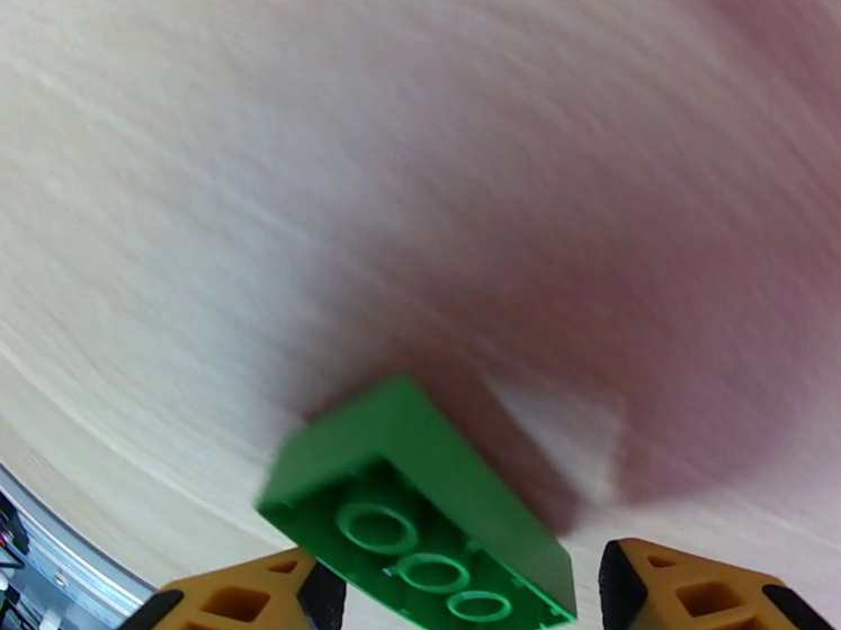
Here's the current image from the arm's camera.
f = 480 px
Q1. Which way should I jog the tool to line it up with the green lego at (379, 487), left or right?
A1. left

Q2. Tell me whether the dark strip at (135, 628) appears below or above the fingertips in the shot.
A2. below

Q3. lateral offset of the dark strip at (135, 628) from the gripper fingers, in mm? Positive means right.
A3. -54

